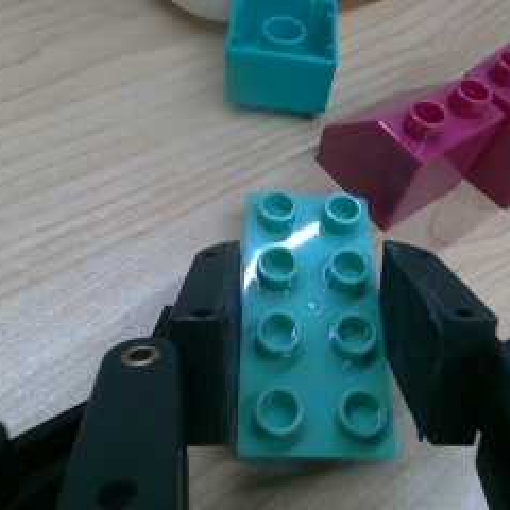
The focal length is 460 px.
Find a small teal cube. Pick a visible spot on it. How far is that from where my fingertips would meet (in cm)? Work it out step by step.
Where the fingertips would meet: pixel (308, 282), depth ≈ 11.2 cm
Small teal cube: pixel (279, 54), depth ≈ 12.8 cm
Forward = object depth - fingertip depth = 12.8 - 11.2 = 1.6 cm
Right of the fingertips ≈ -0.6 cm
Down from the fingertips ≈ -6.2 cm
Total distance = sqrt(forward^2 + right^2 + down^2) = sqrt(1.6^2 + (-0.6)^2 + (-6.2)^2) = 6.4 cm
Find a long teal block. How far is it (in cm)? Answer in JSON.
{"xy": [311, 319], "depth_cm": 9.0}
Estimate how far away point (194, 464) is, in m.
0.093
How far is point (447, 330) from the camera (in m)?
0.068
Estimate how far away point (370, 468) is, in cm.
9.7
